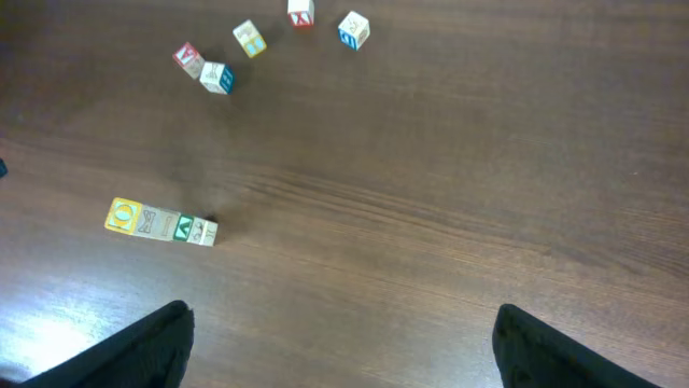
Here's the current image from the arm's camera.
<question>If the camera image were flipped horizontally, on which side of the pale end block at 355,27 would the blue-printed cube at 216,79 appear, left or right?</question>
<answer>right</answer>
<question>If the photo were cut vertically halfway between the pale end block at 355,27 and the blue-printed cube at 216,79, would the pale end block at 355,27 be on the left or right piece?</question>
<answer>right</answer>
